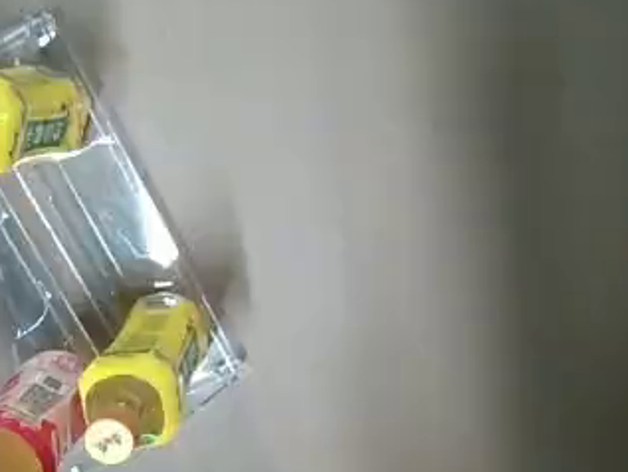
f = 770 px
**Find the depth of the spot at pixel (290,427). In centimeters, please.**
65.7 centimeters

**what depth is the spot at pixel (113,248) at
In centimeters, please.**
62.8 centimeters

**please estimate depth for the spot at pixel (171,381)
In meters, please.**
0.475 meters

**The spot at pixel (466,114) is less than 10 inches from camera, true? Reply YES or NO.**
NO

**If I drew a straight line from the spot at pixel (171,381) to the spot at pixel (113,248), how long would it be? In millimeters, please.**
188 millimeters

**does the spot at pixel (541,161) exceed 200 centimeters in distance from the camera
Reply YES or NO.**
NO

